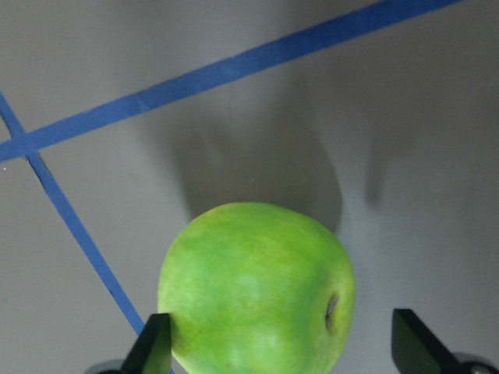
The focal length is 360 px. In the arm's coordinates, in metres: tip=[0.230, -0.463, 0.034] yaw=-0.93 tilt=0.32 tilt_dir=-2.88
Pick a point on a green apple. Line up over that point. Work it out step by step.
Green apple: pixel (257, 287)
Where the gripper would land: (279, 318)
Gap right in the picture ≈ -0.008 m
Gap up in the picture ≈ 0.030 m
Picture right, in the arm's axes = (cos(yaw), sin(yaw)) = (cos(-0.93), sin(-0.93)) = (0.598, -0.802)
Picture up, in the arm's axes = (-sin(yaw), cos(yaw)) = (0.802, 0.598)
Move = gap right * picture right + gap up * picture up = -0.008 * (0.598, -0.802) + 0.030 * (0.802, 0.598) = (0.019, 0.024) m
Target = tip + move = (0.230, -0.463) + (0.019, 0.024) = (0.249, -0.439) m
Length of the move = sqrt(0.019^2 + 0.024^2) = 0.031 m
Lined up before moving (within 0.02 m)? 0.031 >= 0.02, so no
